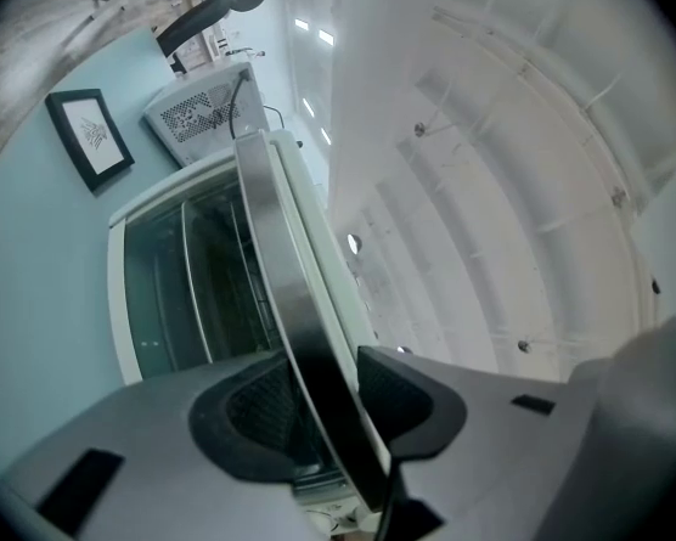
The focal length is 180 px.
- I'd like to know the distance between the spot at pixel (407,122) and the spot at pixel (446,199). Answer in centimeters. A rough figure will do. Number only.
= 165
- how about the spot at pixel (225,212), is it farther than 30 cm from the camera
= no
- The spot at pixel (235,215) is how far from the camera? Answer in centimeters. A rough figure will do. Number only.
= 18
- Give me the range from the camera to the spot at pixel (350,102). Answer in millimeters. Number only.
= 2232
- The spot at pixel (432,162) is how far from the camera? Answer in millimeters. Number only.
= 2885
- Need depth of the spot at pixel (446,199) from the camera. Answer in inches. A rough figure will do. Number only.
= 119
